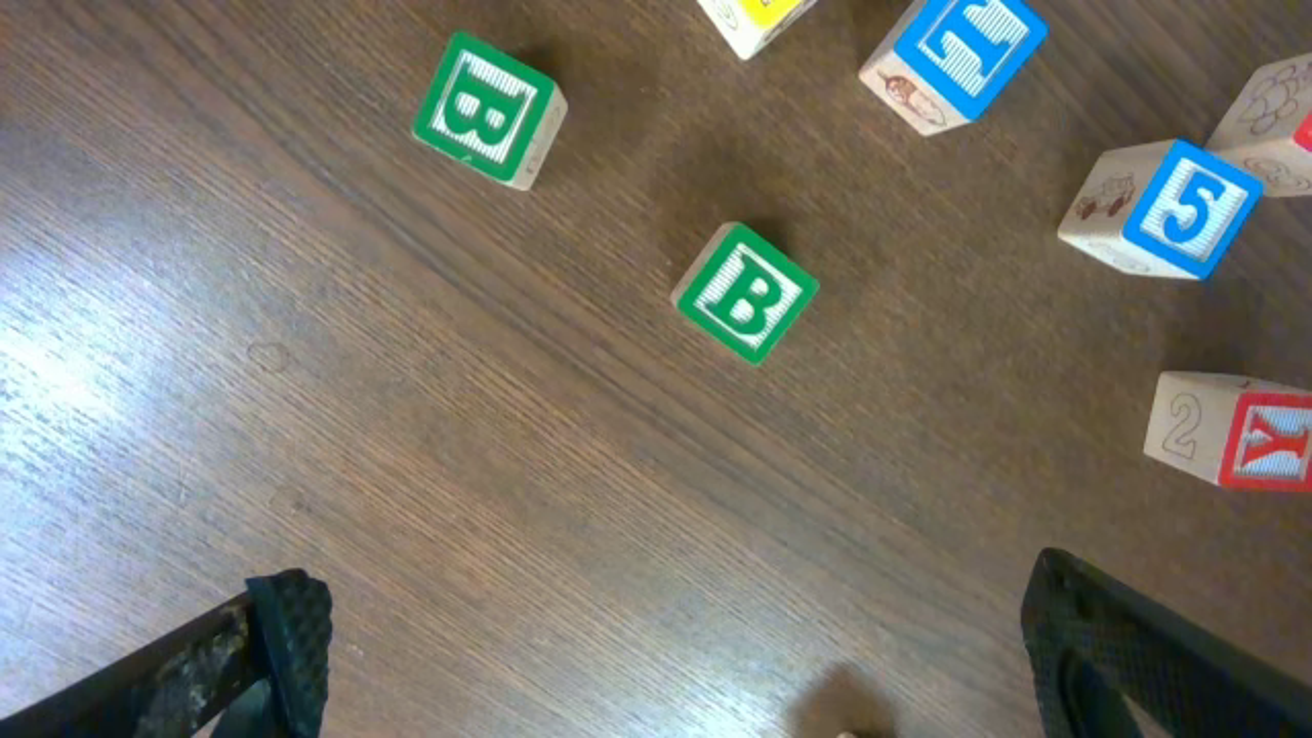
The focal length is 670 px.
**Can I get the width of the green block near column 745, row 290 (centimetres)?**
3.2 centimetres

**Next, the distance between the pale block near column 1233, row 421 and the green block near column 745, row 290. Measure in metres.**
0.152 metres

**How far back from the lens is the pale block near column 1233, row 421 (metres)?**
0.196 metres

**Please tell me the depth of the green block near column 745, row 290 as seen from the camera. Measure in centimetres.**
18.7 centimetres

